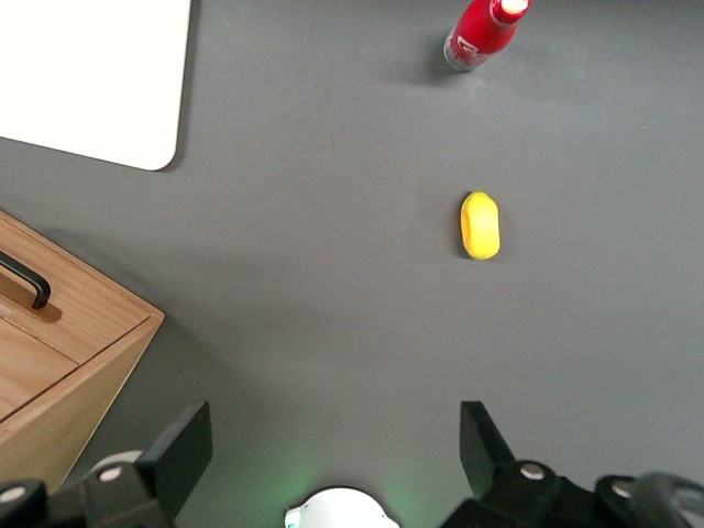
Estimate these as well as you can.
Taking 90 centimetres as the threshold, is point (136, 274) beyond it from the camera?
Answer:
no
Camera distance of point (151, 485)? (in centimeters) A rough figure will do.
Answer:
10
How far from the camera would you say point (512, 222) is? (in centimeters) A rough figure will do.
Answer:
56
I'd like the distance from the camera to point (283, 242). (in centimeters) A rough figure will do.
Answer:
57
